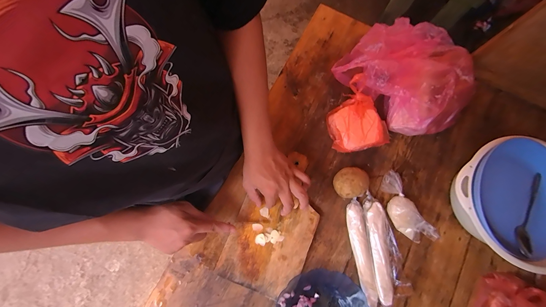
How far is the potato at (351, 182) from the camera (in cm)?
50.5
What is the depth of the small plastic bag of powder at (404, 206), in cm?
48.5
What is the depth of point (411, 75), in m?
0.48
